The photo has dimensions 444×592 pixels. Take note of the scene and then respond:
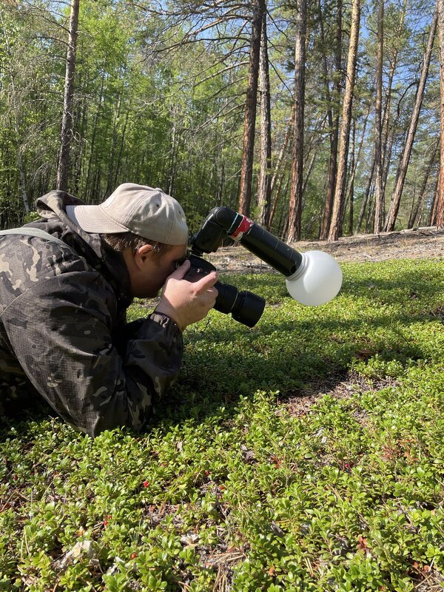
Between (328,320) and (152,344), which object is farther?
(328,320)

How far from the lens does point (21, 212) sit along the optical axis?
24.9 metres

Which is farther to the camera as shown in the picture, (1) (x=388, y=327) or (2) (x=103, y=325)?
(1) (x=388, y=327)

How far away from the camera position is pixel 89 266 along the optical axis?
2160 mm

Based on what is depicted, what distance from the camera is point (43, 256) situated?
1.95 metres

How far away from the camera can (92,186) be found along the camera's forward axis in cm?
3070

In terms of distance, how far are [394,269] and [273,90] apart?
19585 mm

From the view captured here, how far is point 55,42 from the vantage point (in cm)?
1294

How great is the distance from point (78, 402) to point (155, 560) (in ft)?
2.73

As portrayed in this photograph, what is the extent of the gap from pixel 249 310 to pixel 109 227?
0.95m

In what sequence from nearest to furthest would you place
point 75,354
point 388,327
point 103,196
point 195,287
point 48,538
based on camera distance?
1. point 48,538
2. point 75,354
3. point 195,287
4. point 388,327
5. point 103,196

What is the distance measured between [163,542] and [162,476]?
1.45 ft

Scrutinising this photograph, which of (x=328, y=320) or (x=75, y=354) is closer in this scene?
(x=75, y=354)

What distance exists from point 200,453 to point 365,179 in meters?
44.4

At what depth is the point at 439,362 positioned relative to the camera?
3045mm

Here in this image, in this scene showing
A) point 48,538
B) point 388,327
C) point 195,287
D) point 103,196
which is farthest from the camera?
point 103,196

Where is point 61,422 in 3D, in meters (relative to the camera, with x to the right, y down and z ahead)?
(-0.97, 0.76, 2.40)

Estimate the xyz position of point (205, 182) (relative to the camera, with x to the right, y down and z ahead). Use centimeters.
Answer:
(-148, -1007, 3550)

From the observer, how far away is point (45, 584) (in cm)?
141

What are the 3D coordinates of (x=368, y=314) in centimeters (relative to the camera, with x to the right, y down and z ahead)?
(165, 21, 452)

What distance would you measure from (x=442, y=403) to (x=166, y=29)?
11.8m

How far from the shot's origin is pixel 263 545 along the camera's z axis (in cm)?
146

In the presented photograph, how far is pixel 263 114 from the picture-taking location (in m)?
15.7
